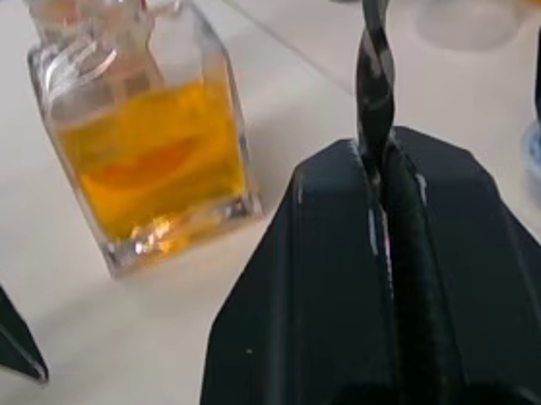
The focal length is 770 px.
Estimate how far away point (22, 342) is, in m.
0.247
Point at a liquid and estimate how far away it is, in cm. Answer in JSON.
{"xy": [156, 163], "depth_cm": 36.9}
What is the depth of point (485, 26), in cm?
50.5
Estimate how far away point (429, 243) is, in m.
0.069
